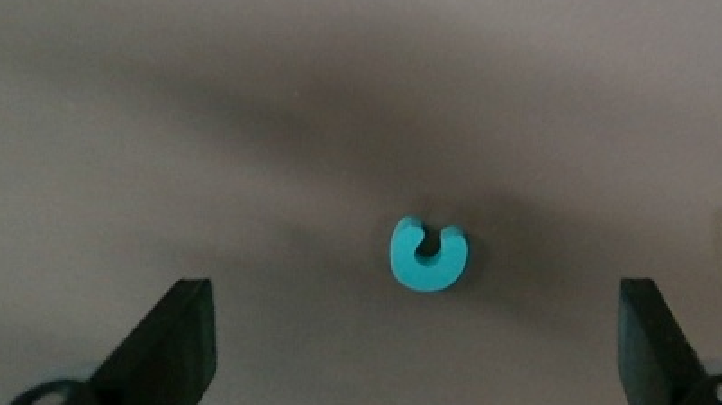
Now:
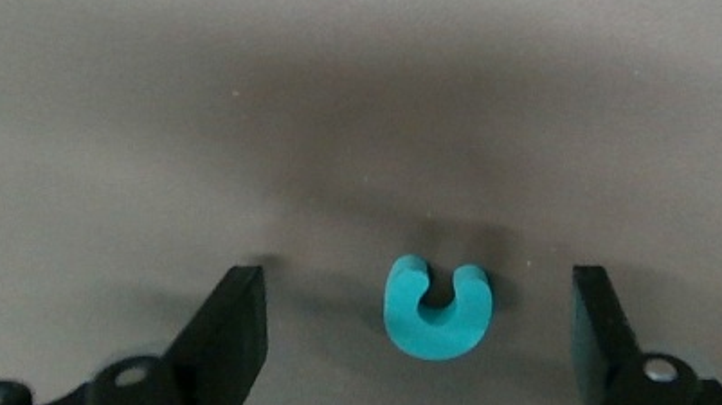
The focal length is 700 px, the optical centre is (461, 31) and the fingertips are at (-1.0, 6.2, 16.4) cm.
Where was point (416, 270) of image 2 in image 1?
[414, 226]
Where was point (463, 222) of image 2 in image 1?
[451, 192]
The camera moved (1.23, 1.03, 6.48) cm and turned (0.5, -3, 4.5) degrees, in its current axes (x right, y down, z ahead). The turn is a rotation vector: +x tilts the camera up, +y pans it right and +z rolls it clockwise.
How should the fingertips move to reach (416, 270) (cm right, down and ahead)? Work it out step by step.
In image 1: (414, 226)
Lens distortion: small
With the camera's turn undone = (414, 226) rotated by (-0.5, 3, -4.5) degrees = (466, 234)
Parallax in x = 466 − 416 = 50 px
Pixels from centre = 466 − 461 = 5 px
Depth = (focal length × move right − pixels from centre × move ahead) ÷ parallax = (700 × 1.23 − 5 × 6.48) ÷ 50 = (861 − 32.4) ÷ 50 = 828.6 ÷ 50 = 16.6 cm
Right of the camera = (x − centre x) × depth ÷ focal length = (416 − 461) × 16.6 ÷ 700 = -1.1 cm
Down from the camera = (y − centre y) × depth ÷ focal length = (270 − 31) × 16.6 ÷ 700 = 5.7 cm
From the fingertips = (right, down, depth) − fingertips = (-1.1, 5.7, 16.6) − (-1.0, 6.2, 16.4) = (-0.1, -0.5, 0.2) cm
Between the fingers? yes
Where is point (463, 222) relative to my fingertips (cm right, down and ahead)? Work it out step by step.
In image 1: (451, 192)
Lens distortion: small
With the camera's turn undone = (451, 192) rotated by (-0.5, 3, -4.5) degrees = (501, 197)
Parallax in x = 501 − 463 = 38 px
Pixels from centre = 501 − 461 = 40 px
Depth = (focal length × move right − pixels from centre × move ahead) ÷ parallax = (700 × 1.23 − 40 × 6.48) ÷ 38 = (861 − 259.2) ÷ 38 = 601.8 ÷ 38 = 15.8 cm
Right of the camera = (x − centre x) × depth ÷ focal length = (463 − 461) × 15.8 ÷ 700 = 0.0 cm
Down from the camera = (y − centre y) × depth ÷ focal length = (222 − 31) × 15.8 ÷ 700 = 4.3 cm
From the fingertips = (right, down, depth) − fingertips = (0.0, 4.3, 15.8) − (-1.0, 6.2, 16.4) = (1.0, -1.9, -0.6) cm
Between the fingers? no
